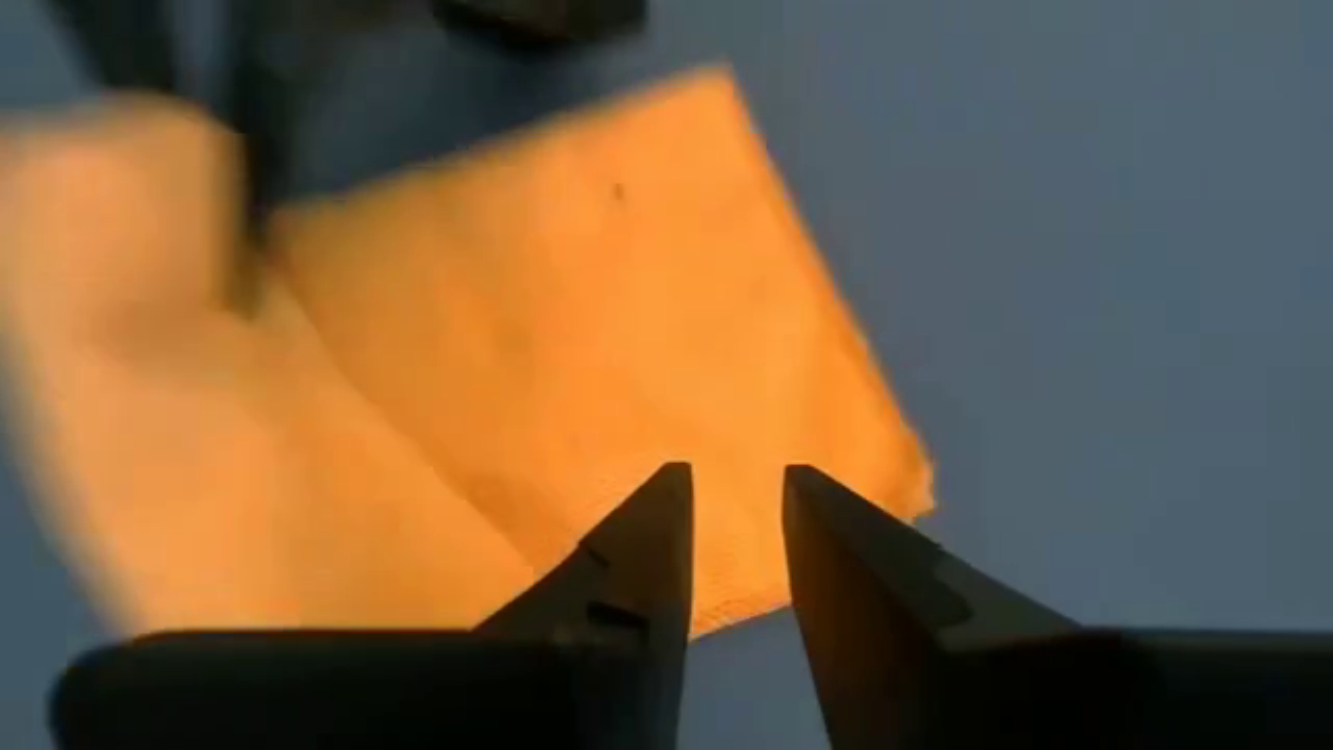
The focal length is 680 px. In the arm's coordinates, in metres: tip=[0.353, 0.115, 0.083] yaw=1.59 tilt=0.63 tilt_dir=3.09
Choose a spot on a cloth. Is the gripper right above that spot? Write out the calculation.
Cloth: at (552, 315)
Where the gripper would land: (696, 522)
Error right in the picture ≈ -0.042 m
Error up in the picture ≈ 0.058 m
Picture right, in the arm's axes = (cos(yaw), sin(yaw)) = (cos(1.59), sin(1.59)) = (-0.019, 1.000)
Picture up, in the arm's axes = (-sin(yaw), cos(yaw)) = (-1.000, -0.019)
Move = error right × picture right + error up × picture up = -0.042 × (-0.019, 1.000) + 0.058 × (-1.000, -0.019) = (-0.057, -0.043) m
New position = tip + move = (0.353, 0.115) + (-0.057, -0.043) = (0.296, 0.072) m
Length of the move = √((-0.057)² + (-0.043)²) = 0.071 m
Lined up (within 0.02 m)? 0.071 ≥ 0.02, so no
